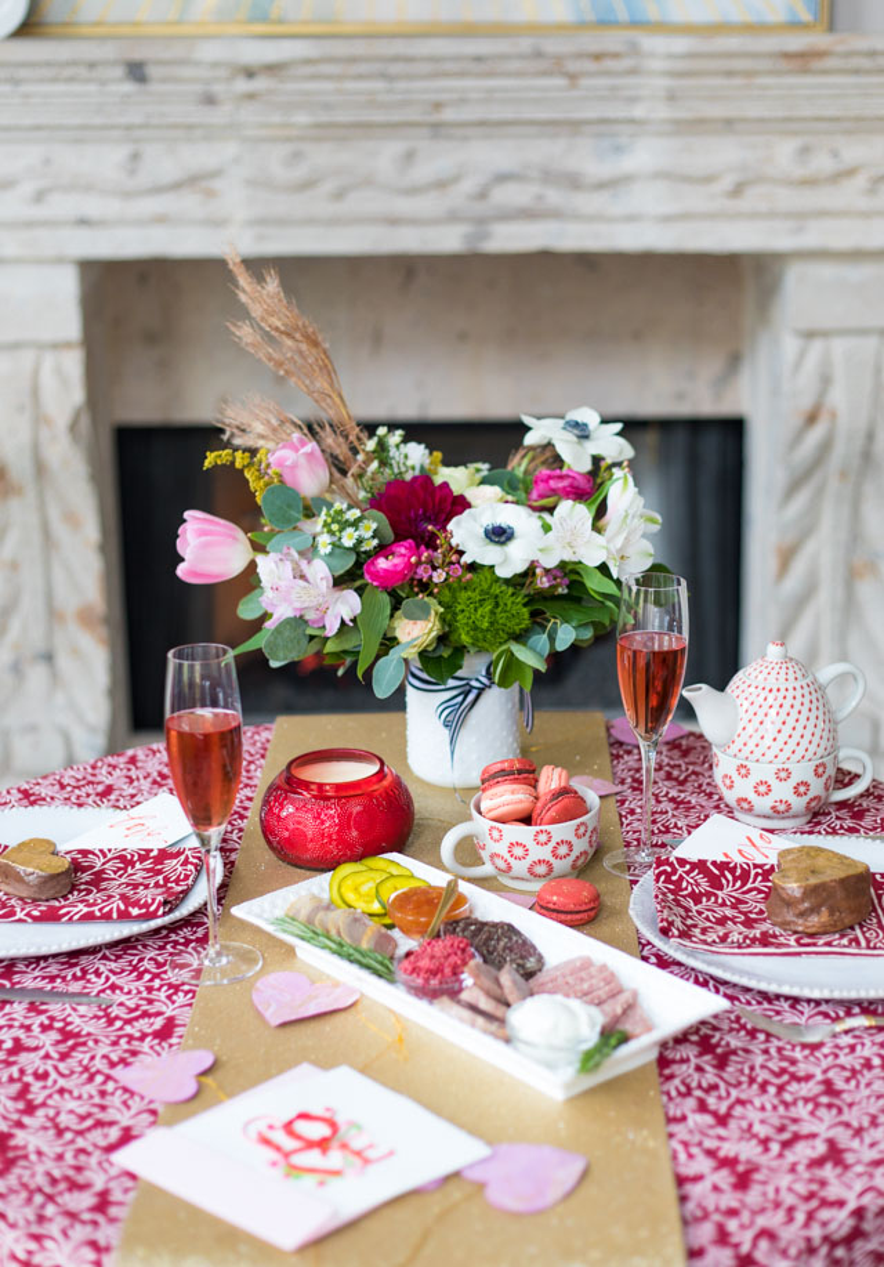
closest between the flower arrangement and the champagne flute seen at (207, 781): champagne flute
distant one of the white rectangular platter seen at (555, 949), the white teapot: white teapot
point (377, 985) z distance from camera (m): 1.27
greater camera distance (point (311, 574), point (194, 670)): point (311, 574)
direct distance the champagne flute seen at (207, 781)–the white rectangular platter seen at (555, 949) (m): 0.25
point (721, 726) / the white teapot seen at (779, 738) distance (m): 0.05
